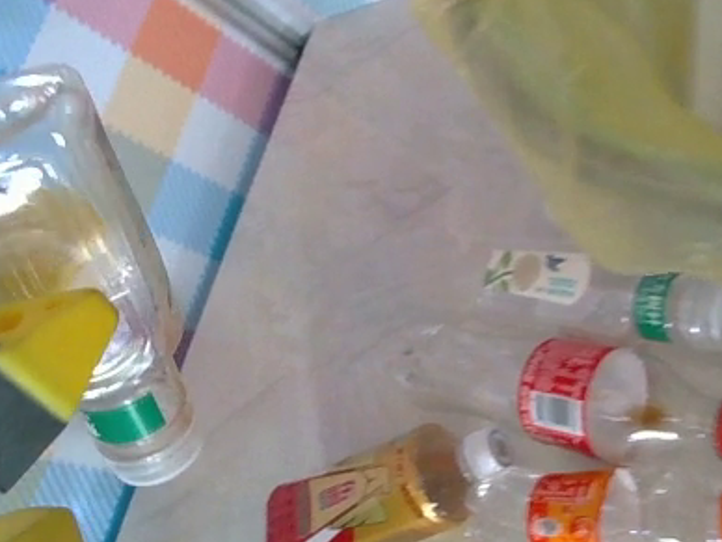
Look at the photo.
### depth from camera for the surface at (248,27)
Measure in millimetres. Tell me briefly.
I'd say 918 mm.

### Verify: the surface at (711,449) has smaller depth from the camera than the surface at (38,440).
no

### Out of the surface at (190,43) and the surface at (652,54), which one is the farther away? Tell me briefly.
The surface at (190,43).

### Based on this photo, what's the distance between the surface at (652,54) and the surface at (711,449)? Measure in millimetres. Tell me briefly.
It's about 214 mm.

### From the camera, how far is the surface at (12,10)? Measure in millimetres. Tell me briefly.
Its depth is about 759 mm.

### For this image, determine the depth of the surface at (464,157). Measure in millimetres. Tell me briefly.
Close to 609 mm.

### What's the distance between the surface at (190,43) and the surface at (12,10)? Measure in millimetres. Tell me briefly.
It's about 192 mm.

